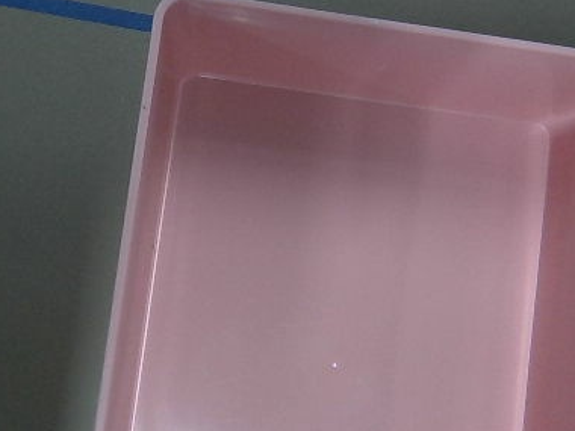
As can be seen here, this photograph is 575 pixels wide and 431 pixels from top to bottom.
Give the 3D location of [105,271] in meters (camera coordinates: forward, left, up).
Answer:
(0.388, 0.103, -0.032)

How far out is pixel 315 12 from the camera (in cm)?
31.0

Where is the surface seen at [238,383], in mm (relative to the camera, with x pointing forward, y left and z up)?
(392, 28, -94)

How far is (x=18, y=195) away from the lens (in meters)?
0.38

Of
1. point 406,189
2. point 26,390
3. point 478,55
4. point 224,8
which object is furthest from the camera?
point 406,189

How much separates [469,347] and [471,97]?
142 millimetres

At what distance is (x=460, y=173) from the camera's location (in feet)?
1.37

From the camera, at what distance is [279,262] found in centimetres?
39.9

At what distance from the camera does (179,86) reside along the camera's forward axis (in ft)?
1.29

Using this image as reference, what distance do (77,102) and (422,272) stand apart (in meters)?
0.22

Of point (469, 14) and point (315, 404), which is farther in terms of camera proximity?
point (469, 14)

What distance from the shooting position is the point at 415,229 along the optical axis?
41.2 cm

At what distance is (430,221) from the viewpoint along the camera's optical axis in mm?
413

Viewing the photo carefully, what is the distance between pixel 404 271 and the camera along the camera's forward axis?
409mm

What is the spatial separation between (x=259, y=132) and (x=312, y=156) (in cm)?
3.4

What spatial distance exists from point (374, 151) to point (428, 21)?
86 mm

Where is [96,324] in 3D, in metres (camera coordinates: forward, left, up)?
(0.385, 0.107, -0.061)

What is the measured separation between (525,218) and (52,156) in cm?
27.6

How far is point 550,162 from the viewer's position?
0.42m

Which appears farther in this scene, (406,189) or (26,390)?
(406,189)

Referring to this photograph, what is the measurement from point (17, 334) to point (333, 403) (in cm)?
18.1

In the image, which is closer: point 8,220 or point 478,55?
point 478,55

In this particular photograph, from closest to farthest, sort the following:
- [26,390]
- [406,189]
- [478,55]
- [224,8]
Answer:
[224,8] < [478,55] < [26,390] < [406,189]
